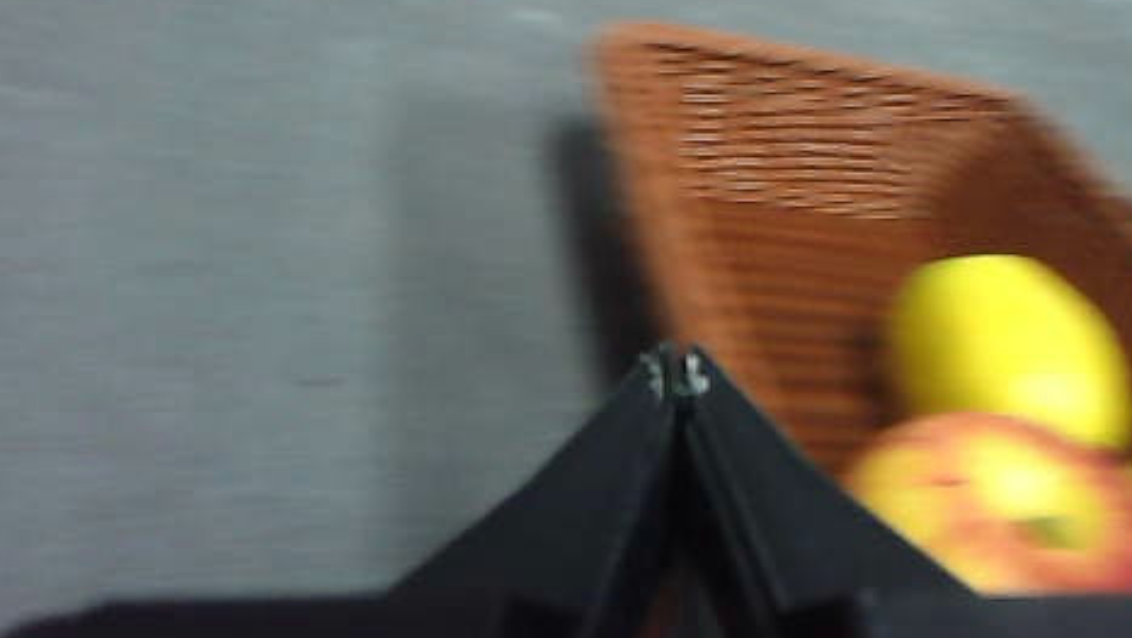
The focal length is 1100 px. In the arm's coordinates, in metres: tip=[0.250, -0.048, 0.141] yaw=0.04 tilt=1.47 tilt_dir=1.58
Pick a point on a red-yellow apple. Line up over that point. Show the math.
Red-yellow apple: pixel (1002, 505)
Where the gripper would land: below the picture
Offset right in the picture ~ 0.083 m
Offset up in the picture ~ 0.057 m
Picture right, in the arm's axes = (cos(yaw), sin(yaw)) = (cos(0.04), sin(0.04)) = (0.999, 0.040)
Picture up, in the arm's axes = (-sin(yaw), cos(yaw)) = (-0.040, 0.999)
Move = offset right * picture right + offset up * picture up = 0.083 * (0.999, 0.040) + 0.057 * (-0.040, 0.999) = (0.081, 0.060) m
Target = tip + move = (0.250, -0.048) + (0.081, 0.060) = (0.331, 0.012) m
Length of the move = sqrt(0.081**2 + 0.060**2) = 0.101 m
Lined up to begin with (within 0.02 m)? 0.101 >= 0.02, so no
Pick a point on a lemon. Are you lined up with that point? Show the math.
Lemon: pixel (1009, 345)
Where the gripper would land: below the picture
Offset right in the picture ~ 0.110 m
Offset up in the picture ~ 0.133 m
Picture right, in the arm's axes = (cos(yaw), sin(yaw)) = (cos(0.04), sin(0.04)) = (0.999, 0.040)
Picture up, in the arm's axes = (-sin(yaw), cos(yaw)) = (-0.040, 0.999)
Move = offset right * picture right + offset up * picture up = 0.110 * (0.999, 0.040) + 0.133 * (-0.040, 0.999) = (0.105, 0.137) m
Target = tip + move = (0.250, -0.048) + (0.105, 0.137) = (0.355, 0.089) m
Length of the move = sqrt(0.105**2 + 0.137**2) = 0.173 m
Lined up (within 0.02 m)? 0.173 >= 0.02, so no
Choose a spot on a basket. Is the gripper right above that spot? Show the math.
Basket: pixel (805, 185)
Where the gripper would land: below the picture
Offset right in the picture ~ 0.082 m
Offset up in the picture ~ 0.269 m
Picture right, in the arm's axes = (cos(yaw), sin(yaw)) = (cos(0.04), sin(0.04)) = (0.999, 0.040)
Picture up, in the arm's axes = (-sin(yaw), cos(yaw)) = (-0.040, 0.999)
Move = offset right * picture right + offset up * picture up = 0.082 * (0.999, 0.040) + 0.269 * (-0.040, 0.999) = (0.071, 0.272) m
Target = tip + move = (0.250, -0.048) + (0.071, 0.272) = (0.321, 0.224) m
Length of the move = sqrt(0.071**2 + 0.272**2) = 0.281 m
Lined up (within 0.02 m)? 0.281 >= 0.02, so no
